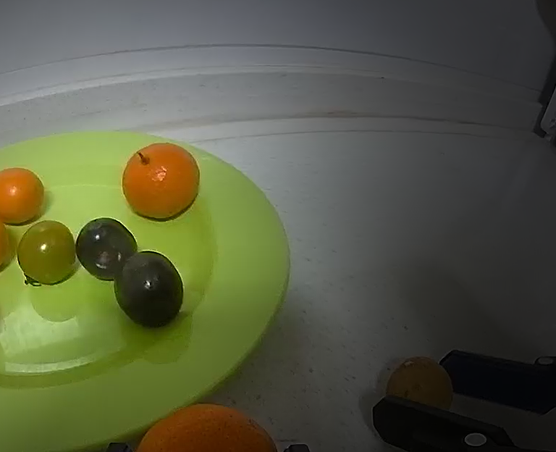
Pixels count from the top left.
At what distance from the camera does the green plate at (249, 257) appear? 20.1 centimetres
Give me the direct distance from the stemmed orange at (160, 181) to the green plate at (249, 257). 5.8 centimetres
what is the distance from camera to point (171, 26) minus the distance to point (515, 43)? -17.2 centimetres
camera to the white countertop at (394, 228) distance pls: 27.5 centimetres
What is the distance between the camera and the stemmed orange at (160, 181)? 21.3 centimetres
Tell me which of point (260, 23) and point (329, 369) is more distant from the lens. Point (260, 23)
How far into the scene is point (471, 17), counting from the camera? 42.1 centimetres
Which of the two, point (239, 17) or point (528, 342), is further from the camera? Point (239, 17)
